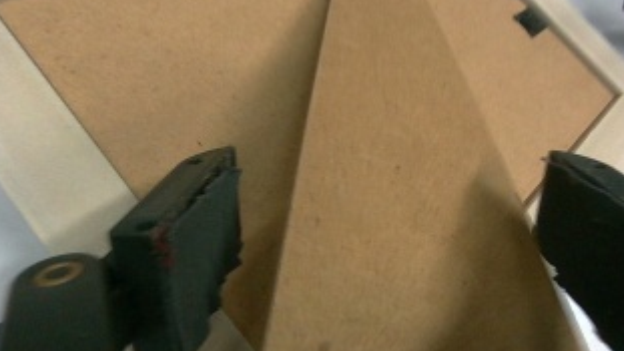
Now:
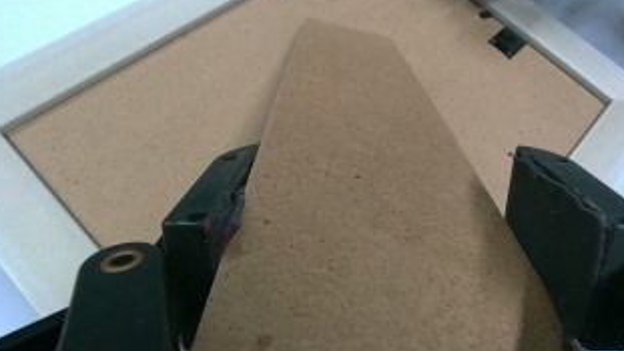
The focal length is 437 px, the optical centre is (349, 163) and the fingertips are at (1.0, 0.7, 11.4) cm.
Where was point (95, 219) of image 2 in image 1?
[93, 116]
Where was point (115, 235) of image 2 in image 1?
[116, 137]
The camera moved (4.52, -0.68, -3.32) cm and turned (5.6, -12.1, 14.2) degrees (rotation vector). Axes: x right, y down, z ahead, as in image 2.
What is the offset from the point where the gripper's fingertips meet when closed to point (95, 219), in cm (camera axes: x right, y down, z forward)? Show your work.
In image 1: (93, 116)
Lens distortion: small
Corrected for the turn = (93, 116) rotated by (-5.6, 12.1, -14.2) degrees = (206, 208)
Disparity in x = 206 − 95 = 111 px
Pixels from centre = 206 − 349 = -143 px
Depth = (focal length × move right − pixels from centre × move ahead) / disparity = (437 × 4.52 − (-143) × (-3.32)) / 111 = (1975.24 − 474.76) / 111 = 1500.48 / 111 = 13.5 cm
Right of the camera = (x − centre x) × depth / focal length = (95 − 349) × 13.5 / 437 = -7.8 cm
Down from the camera = (y − centre y) × depth / focal length = (219 − 163) × 13.5 / 437 = 1.7 cm
From the fingertips = (right, down, depth) − fingertips = (-7.8, 1.7, 13.5) − (1.0, 0.7, 11.4) = (-8.8, 1.0, 2.1) cm
Would the fingertips close on that exact spot? no
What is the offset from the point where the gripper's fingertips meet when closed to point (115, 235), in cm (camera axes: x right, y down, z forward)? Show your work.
In image 1: (116, 137)
Lens distortion: small
Corrected for the turn = (116, 137) rotated by (-5.6, 12.1, -14.2) degrees = (228, 222)
Disparity in x = 228 − 115 = 113 px
Pixels from centre = 228 − 349 = -121 px
Depth = (focal length × move right − pixels from centre × move ahead) / disparity = (437 × 4.52 − (-121) × (-3.32)) / 113 = (1975.24 − 401.72) / 113 = 1573.52 / 113 = 13.9 cm
Right of the camera = (x − centre x) × depth / focal length = (115 − 349) × 13.9 / 437 = -7.4 cm
Down from the camera = (y − centre y) × depth / focal length = (235 − 163) × 13.9 / 437 = 2.3 cm
From the fingertips = (right, down, depth) − fingertips = (-7.4, 2.3, 13.9) − (1.0, 0.7, 11.4) = (-8.4, 1.6, 2.5) cm
Would the fingertips close on that exact spot? no
